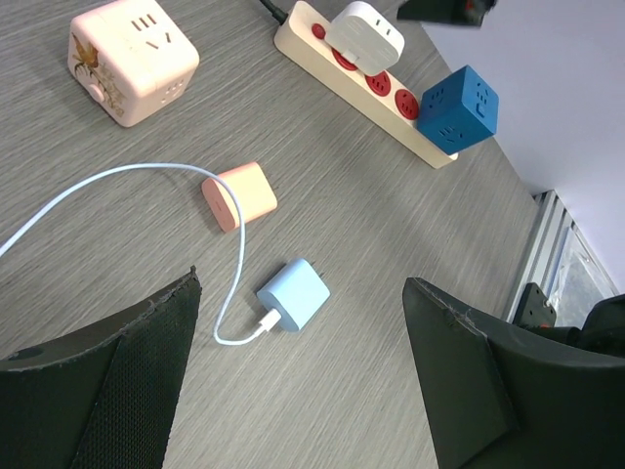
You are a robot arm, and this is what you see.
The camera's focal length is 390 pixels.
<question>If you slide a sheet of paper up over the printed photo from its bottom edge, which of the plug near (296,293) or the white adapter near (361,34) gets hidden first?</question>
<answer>the plug</answer>
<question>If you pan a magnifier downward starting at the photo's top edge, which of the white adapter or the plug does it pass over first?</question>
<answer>the white adapter</answer>
